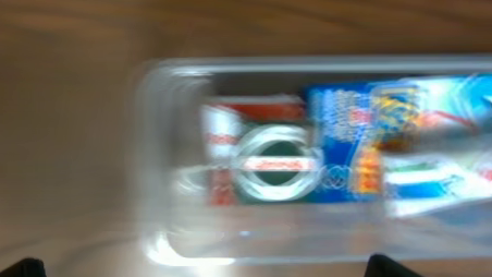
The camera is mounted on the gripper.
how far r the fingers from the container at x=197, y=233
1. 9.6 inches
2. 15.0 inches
1.
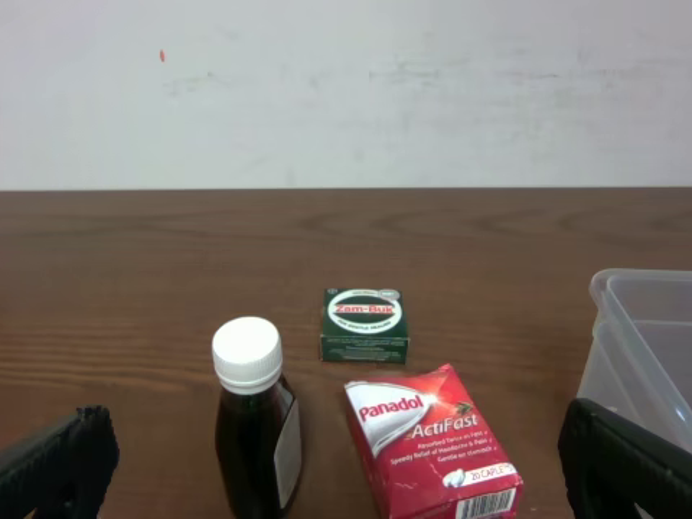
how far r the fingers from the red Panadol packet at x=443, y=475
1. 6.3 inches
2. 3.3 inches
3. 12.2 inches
1.
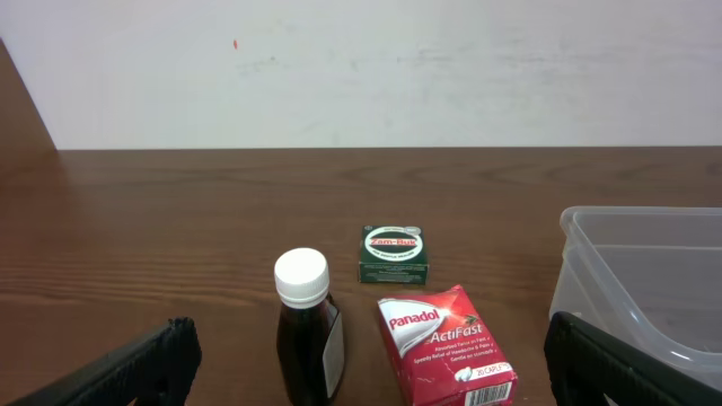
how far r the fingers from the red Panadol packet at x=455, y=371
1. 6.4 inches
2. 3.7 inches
1.
